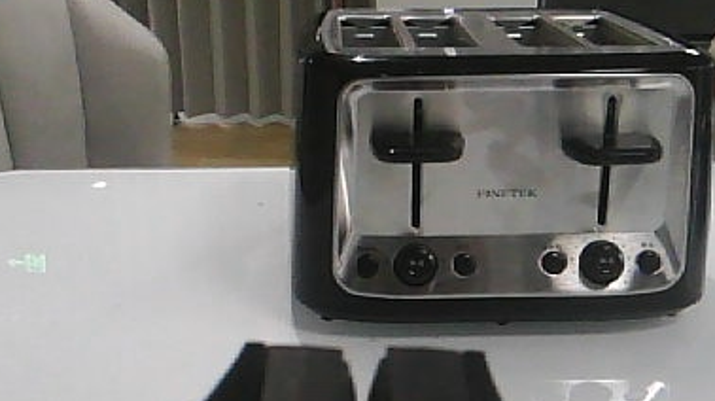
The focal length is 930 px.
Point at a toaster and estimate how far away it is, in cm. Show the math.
Position in the image: (504, 165)
Endpoints: (297, 165), (710, 165)
Size in pixels = 710 - 297 = 413 px
Actual size ≈ 24.9 cm
Depth = focal length * actual size / size in pixels = 930 * 24.9 / 413 = 56.1 cm
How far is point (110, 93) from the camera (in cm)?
158.3
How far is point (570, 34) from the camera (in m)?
0.625
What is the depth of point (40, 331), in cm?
58.6
